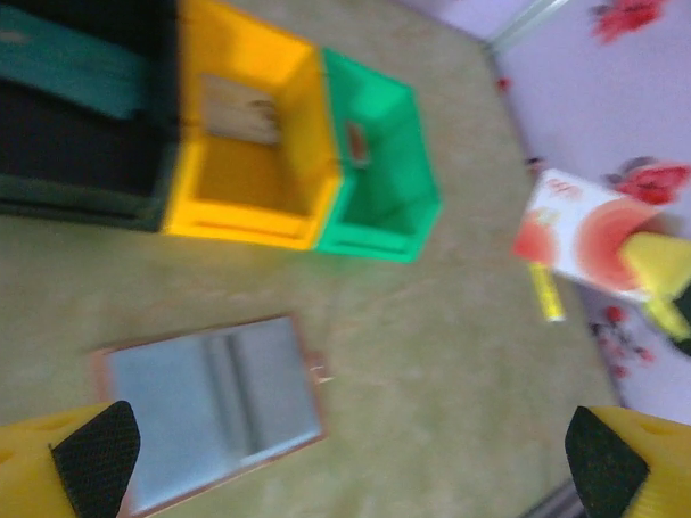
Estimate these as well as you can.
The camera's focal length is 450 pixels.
lens-to-pale card seen at (586, 237) distance (cm): 26.0
deeper of the surface at (17, 188) and the surface at (254, 325): surface at (254, 325)
depth reading for the surface at (554, 105) (cm): 78.6
depth to the surface at (196, 103) (cm): 30.0
